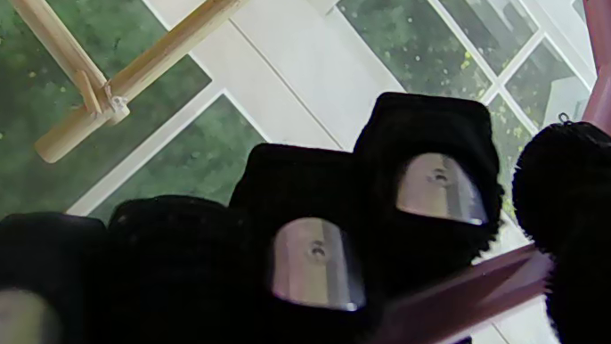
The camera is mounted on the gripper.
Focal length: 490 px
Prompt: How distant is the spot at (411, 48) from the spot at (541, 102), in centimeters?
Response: approx. 16.7 cm

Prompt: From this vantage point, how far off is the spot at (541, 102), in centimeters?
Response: approx. 55.3 cm

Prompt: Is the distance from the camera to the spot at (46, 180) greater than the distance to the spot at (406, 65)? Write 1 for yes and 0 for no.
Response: 0

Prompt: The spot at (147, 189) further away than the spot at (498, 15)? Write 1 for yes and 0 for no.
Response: 0

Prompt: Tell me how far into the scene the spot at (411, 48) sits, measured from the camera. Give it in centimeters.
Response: approx. 49.7 cm

